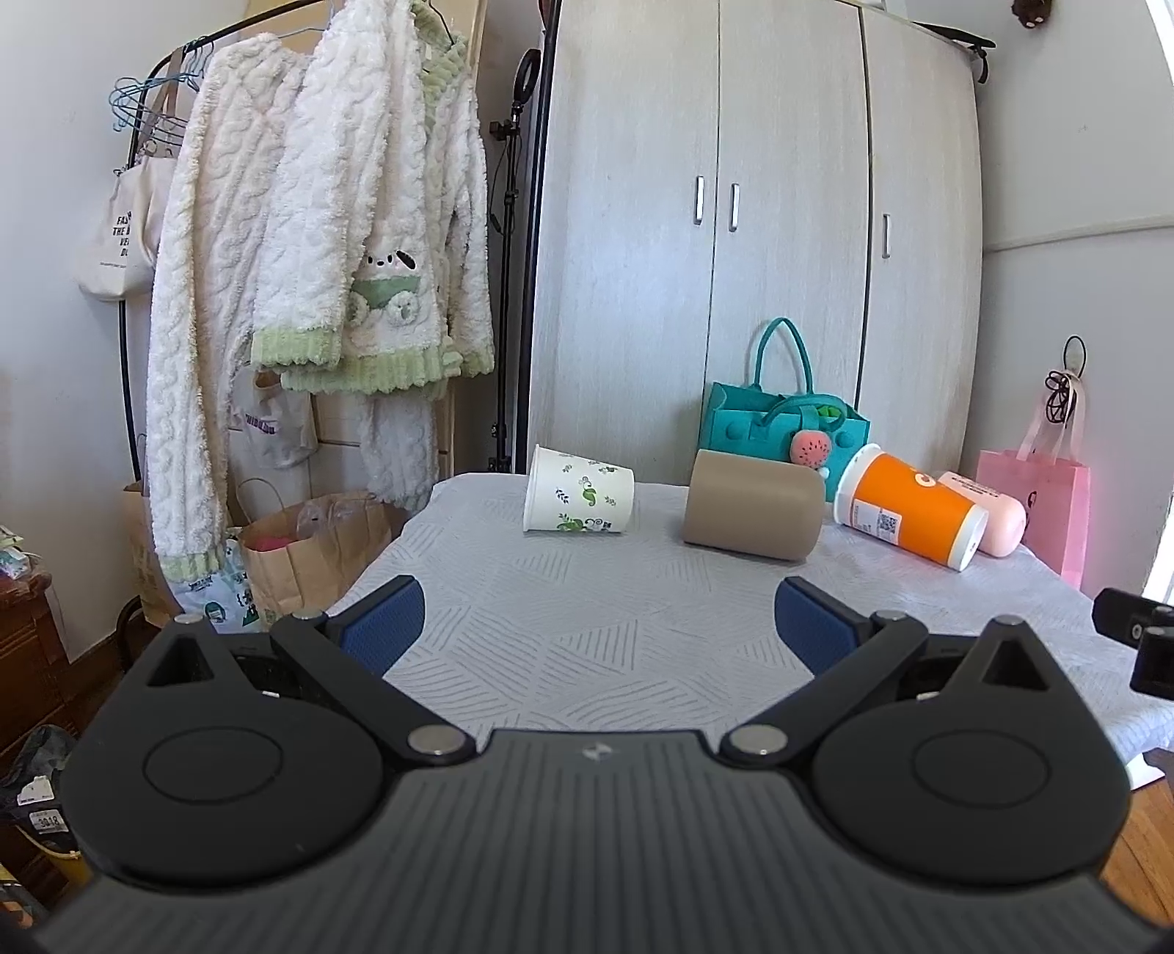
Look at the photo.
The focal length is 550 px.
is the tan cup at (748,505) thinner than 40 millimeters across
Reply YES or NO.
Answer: NO.
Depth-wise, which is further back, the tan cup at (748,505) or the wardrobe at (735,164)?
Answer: wardrobe
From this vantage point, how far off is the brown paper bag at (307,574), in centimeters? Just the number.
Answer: 87.0
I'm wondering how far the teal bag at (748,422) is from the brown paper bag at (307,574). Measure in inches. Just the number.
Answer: 32.0
